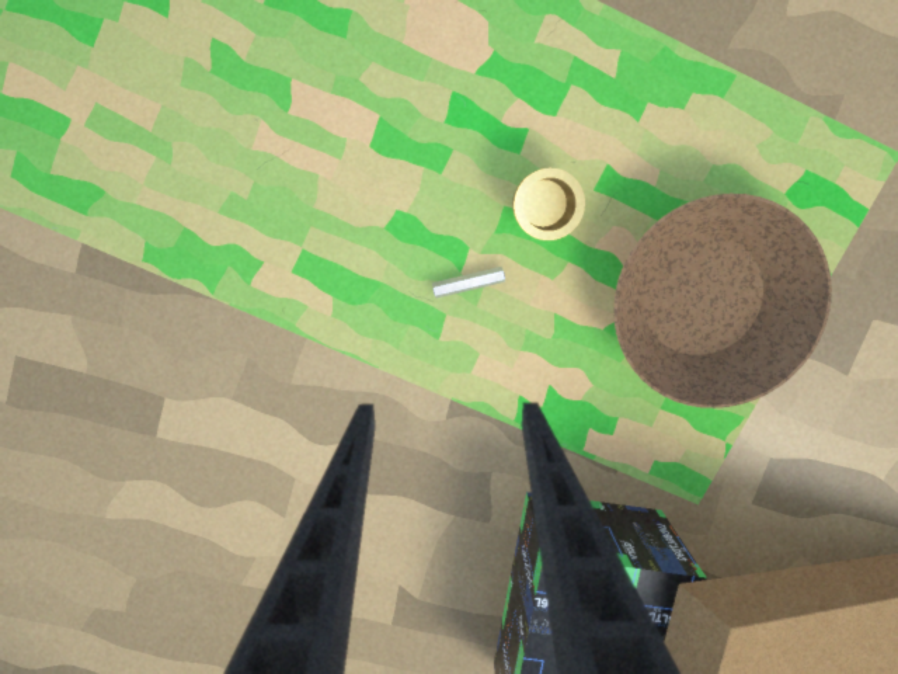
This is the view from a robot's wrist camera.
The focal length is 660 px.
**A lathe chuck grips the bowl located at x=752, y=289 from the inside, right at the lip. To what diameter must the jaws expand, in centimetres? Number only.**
11.6

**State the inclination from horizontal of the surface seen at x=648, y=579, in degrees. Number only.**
0

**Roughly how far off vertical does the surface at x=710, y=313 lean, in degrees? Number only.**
90

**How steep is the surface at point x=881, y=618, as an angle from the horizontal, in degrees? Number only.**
23

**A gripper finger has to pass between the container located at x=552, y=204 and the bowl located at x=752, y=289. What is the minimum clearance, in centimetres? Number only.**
3.2

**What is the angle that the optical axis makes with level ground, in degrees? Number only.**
77

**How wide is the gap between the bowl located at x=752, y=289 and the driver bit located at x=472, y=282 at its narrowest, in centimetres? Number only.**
6.3

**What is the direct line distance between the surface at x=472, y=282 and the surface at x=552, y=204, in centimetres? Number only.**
6.3

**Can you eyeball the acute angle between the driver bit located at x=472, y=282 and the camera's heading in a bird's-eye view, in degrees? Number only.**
78

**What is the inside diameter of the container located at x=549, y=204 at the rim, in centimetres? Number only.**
2.8

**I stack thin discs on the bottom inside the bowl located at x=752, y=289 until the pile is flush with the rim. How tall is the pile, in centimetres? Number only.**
2.8

